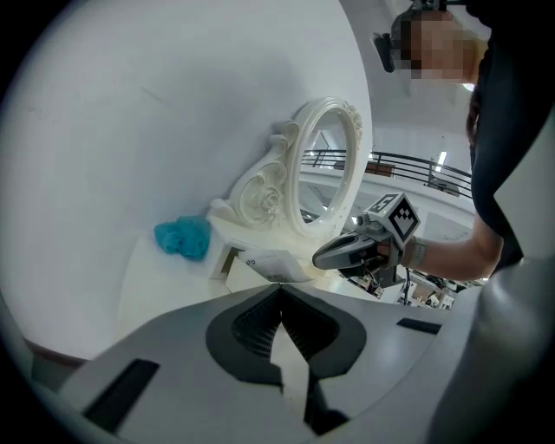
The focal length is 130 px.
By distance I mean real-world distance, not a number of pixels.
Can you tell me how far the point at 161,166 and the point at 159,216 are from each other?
10.2 cm

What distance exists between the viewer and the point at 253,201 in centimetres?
32.4

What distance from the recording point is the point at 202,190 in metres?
0.271

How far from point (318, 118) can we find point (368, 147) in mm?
826

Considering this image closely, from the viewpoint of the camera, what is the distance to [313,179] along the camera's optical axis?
3.638 metres

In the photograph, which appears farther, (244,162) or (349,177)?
(349,177)

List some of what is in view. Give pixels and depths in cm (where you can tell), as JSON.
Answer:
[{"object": "oval mirror", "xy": [330, 168]}, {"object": "drawer", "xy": [227, 260], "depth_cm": 21.7}, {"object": "white box", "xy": [275, 264], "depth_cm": 18.5}]

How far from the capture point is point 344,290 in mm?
513

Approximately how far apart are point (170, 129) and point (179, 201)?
15.1 cm

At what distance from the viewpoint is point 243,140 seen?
298 millimetres

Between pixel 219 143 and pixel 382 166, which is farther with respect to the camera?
pixel 382 166

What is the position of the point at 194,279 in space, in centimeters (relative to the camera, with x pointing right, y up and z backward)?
(-14.7, -10.4, -19.6)

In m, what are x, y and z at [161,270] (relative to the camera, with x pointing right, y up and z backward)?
(-0.186, -0.081, -0.160)

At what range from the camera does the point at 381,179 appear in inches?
92.36

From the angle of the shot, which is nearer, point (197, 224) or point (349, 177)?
point (197, 224)

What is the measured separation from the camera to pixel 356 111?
0.487m

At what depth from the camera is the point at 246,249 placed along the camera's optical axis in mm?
202

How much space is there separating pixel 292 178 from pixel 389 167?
3.552m
